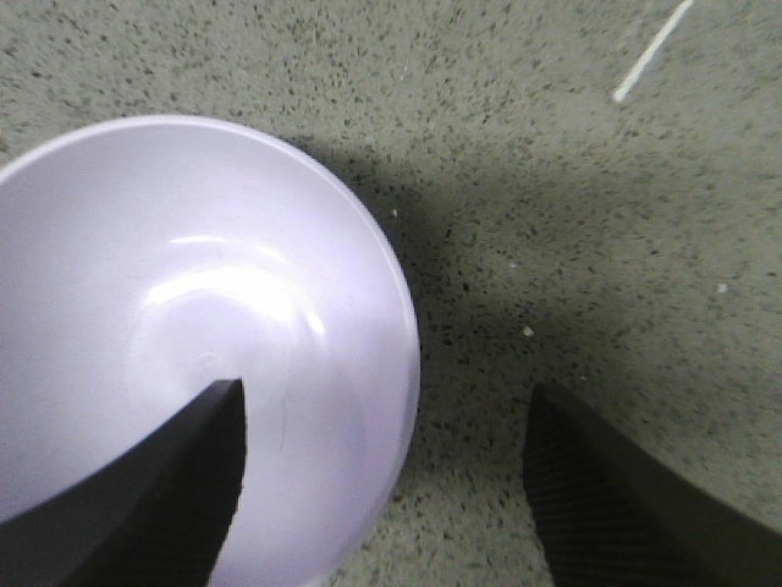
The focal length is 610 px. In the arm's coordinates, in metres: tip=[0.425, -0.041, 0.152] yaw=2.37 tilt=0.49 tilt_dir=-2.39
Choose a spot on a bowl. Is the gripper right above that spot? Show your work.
Bowl: at (183, 253)
Where the gripper would land: (384, 406)
Gap right in the picture ~ -0.065 m
Gap up in the picture ~ 0.045 m
Picture right, in the arm's axes = (cos(yaw), sin(yaw)) = (cos(2.37), sin(2.37)) = (-0.717, 0.697)
Picture up, in the arm's axes = (-sin(yaw), cos(yaw)) = (-0.697, -0.717)
Move = gap right * picture right + gap up * picture up = -0.065 * (-0.717, 0.697) + 0.045 * (-0.697, -0.717) = (0.015, -0.078) m
New position = tip + move = (0.425, -0.041) + (0.015, -0.078) = (0.440, -0.119) m
Distance to move = sqrt(0.015**2 + (-0.078)**2) = 0.079 m
Lined up (within 0.02 m)? 0.079 >= 0.02, so no
